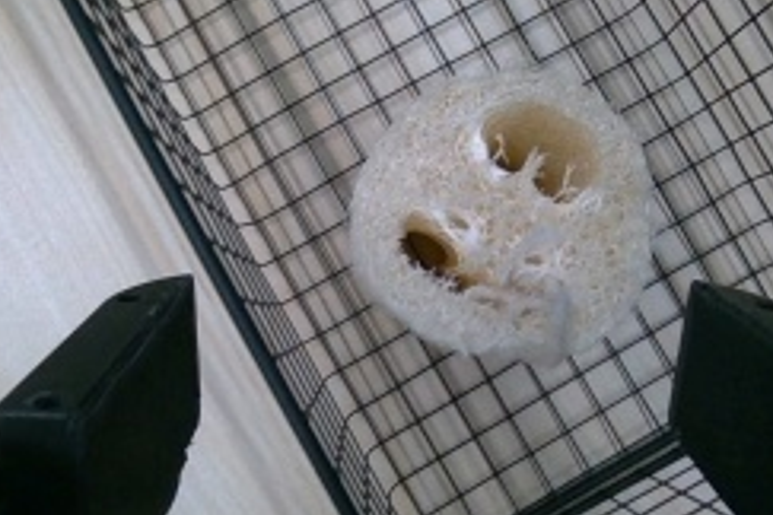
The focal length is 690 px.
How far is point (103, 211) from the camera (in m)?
0.215
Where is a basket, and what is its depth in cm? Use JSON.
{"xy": [278, 4], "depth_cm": 21.8}
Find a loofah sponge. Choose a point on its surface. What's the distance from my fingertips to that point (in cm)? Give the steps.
Where the fingertips would meet: at (422, 307), depth ≈ 11.2 cm
Loofah sponge: at (501, 189), depth ≈ 13.9 cm
Ahead = object depth - fingertip depth = 13.9 - 11.2 = 2.7 cm
Right of the fingertips ≈ 1.8 cm
Down from the fingertips ≈ -2.2 cm
Straight-line distance = √(ahead² + right² + down²) = √(2.7² + 1.8² + (-2.2)²) = 3.9 cm
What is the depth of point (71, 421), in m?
0.064
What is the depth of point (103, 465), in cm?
6.9
